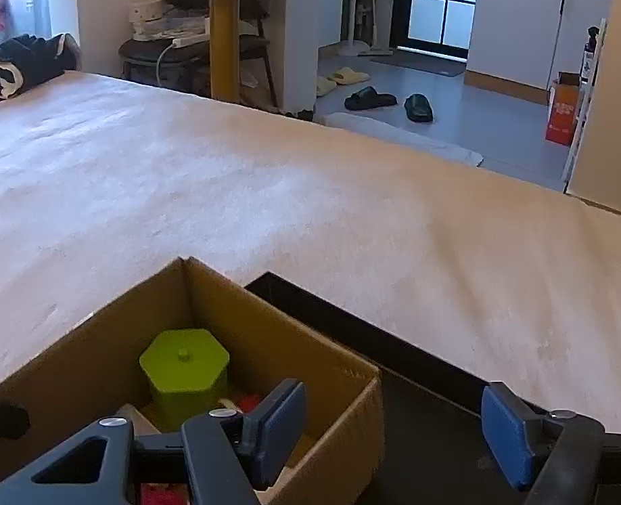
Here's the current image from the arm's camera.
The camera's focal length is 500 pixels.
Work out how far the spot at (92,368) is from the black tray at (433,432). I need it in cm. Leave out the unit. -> 22.0
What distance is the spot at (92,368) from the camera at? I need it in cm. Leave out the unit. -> 27.6
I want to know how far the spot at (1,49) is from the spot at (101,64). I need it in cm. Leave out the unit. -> 60.2
